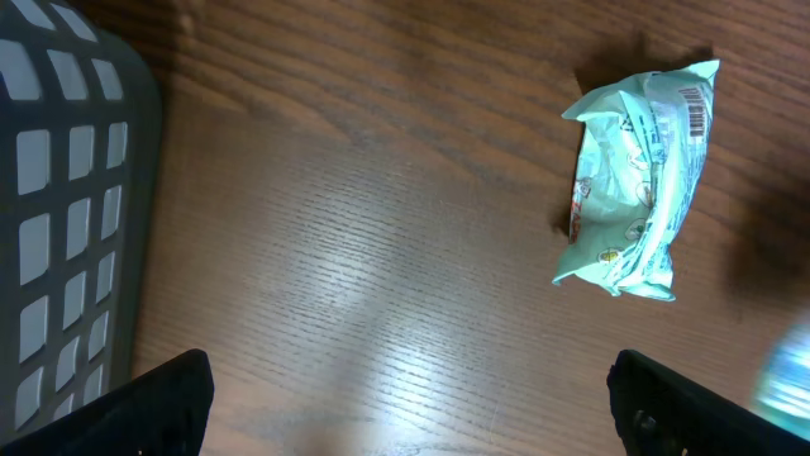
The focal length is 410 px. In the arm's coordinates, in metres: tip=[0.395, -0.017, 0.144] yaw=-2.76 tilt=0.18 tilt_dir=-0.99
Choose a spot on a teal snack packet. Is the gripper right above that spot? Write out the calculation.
Teal snack packet: at (629, 177)
Spot straight below the gripper: (416, 215)
Error right in the picture ≈ 0.103 m
Error up in the picture ≈ 0.030 m
Picture right, in the arm's axes = (cos(yaw), sin(yaw)) = (cos(-2.76), sin(-2.76)) = (-0.928, -0.372)
Picture up, in the arm's axes = (-sin(yaw), cos(yaw)) = (0.372, -0.928)
Move = error right × picture right + error up × picture up = 0.103 × (-0.928, -0.372) + 0.030 × (0.372, -0.928) = (-0.084, -0.066) m
Target = tip + move = (0.395, -0.017) + (-0.084, -0.066) = (0.311, -0.083) m
Length of the move = √((-0.084)² + (-0.066)²) = 0.107 m
Lined up (within 0.02 m)? 0.107 ≥ 0.02, so no
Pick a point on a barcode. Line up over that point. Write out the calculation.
Barcode: at (695, 112)
Spot straight below the gripper: (416, 215)
Error right in the picture ≈ 0.130 m
Error up in the picture ≈ 0.061 m
Picture right, in the arm's axes = (cos(yaw), sin(yaw)) = (cos(-2.76), sin(-2.76)) = (-0.928, -0.372)
Picture up, in the arm's axes = (-sin(yaw), cos(yaw)) = (0.372, -0.928)
Move = error right × picture right + error up × picture up = 0.130 × (-0.928, -0.372) + 0.061 × (0.372, -0.928) = (-0.098, -0.105) m
Target = tip + move = (0.395, -0.017) + (-0.098, -0.105) = (0.297, -0.122) m
Length of the move = √((-0.098)² + (-0.105)²) = 0.144 m
Lined up already (within 0.02 m)? 0.144 ≥ 0.02, so no
